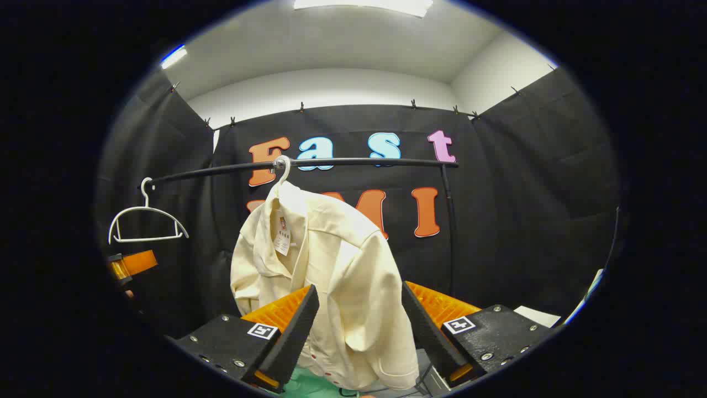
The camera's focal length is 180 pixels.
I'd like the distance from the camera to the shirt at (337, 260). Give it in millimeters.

232

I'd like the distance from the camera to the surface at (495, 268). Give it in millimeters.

856

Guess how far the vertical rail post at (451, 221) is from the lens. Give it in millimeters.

406

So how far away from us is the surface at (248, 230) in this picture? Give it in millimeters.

365

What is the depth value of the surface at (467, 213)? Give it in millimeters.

946

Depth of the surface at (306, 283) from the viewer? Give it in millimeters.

255

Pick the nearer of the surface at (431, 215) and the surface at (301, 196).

surface at (301, 196)

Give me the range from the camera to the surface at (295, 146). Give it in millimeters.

1043

